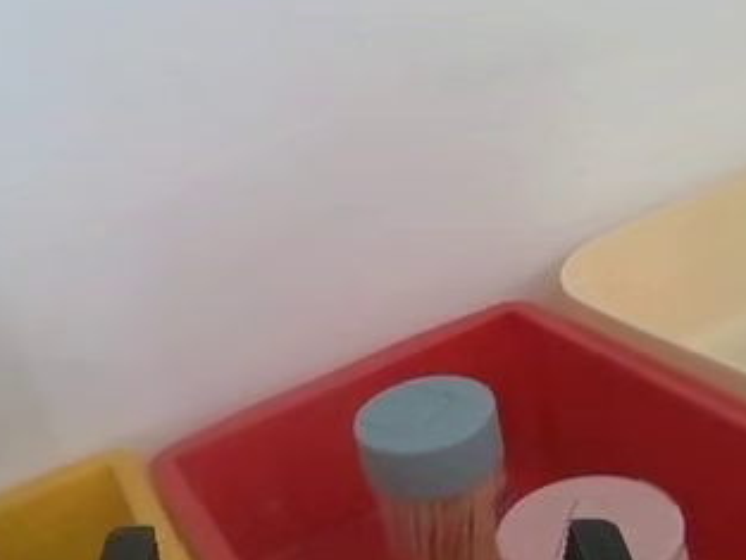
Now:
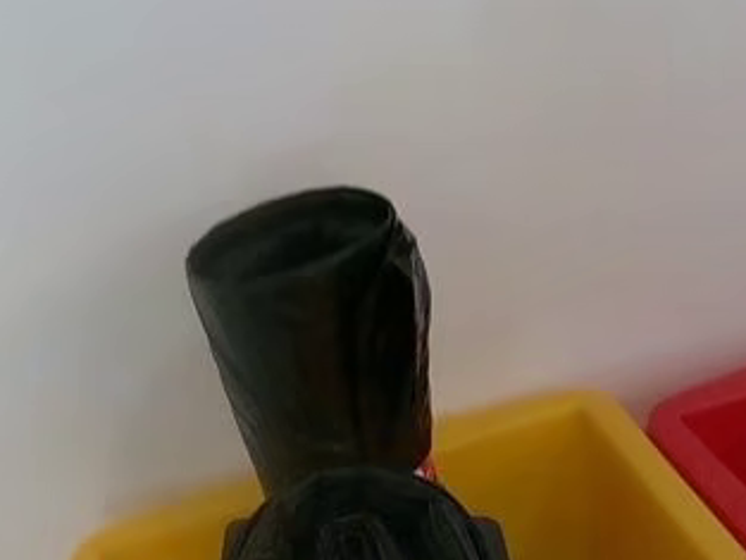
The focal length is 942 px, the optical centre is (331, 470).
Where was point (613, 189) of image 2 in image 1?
[80, 297]
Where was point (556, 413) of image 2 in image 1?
[85, 471]
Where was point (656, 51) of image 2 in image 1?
[83, 198]
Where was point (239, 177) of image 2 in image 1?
out of view
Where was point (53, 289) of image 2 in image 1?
out of view
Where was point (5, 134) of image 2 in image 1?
out of view
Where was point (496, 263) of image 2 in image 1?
out of view
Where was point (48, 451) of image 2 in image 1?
out of view
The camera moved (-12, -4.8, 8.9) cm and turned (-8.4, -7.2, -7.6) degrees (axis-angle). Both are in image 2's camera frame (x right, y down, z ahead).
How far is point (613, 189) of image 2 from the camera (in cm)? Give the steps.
Same point in image 1: (80, 297)
Lens distortion: small
Without the rotation = (80, 297) rotated by (8.4, 7.2, 7.6) degrees = (230, 131)
Shift in x = 230 - 613 = -383 px
Pixels from centre = 230 - 331 = -101 px
Depth = (focal length * move right - pixels from centre * move ahead) / shift = (942 * (-12) - (-101) * 8.9) / (-383) = (-11304 - (-898.9)) / (-383) = -10405.1 / (-383) = 27.2 cm
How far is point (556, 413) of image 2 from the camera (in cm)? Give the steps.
Same point in image 1: (85, 471)
Lens distortion: small
Without the rotation = (85, 471) rotated by (8.4, 7.2, 7.6) degrees = (217, 309)
Shift in x = 217 - 556 = -339 px
Pixels from centre = 217 - 331 = -114 px
Depth = (focal length * move right - pixels from centre * move ahead) / shift = (942 * (-12) - (-114) * 8.9) / (-339) = (-11304 - (-1014.6)) / (-339) = -10289.4 / (-339) = 30.4 cm
